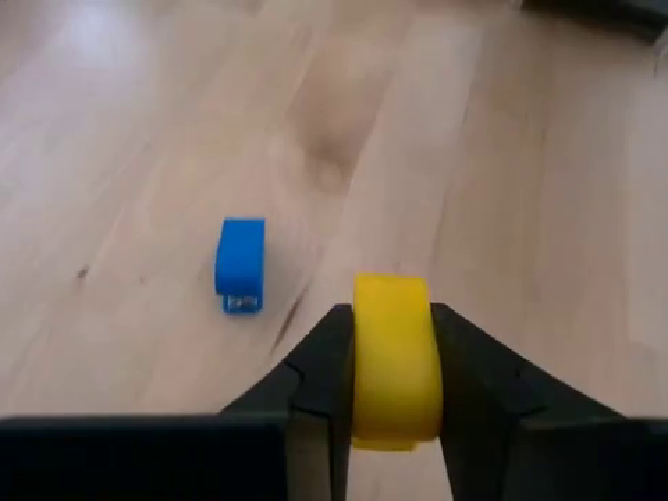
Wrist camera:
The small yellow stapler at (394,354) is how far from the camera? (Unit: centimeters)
8.9 cm
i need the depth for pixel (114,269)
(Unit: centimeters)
19.4 cm
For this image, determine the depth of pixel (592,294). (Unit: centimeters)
20.4 cm
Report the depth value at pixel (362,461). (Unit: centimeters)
16.4 cm
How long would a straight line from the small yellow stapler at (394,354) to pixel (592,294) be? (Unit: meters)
0.157 m
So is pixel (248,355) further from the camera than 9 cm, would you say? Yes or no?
yes
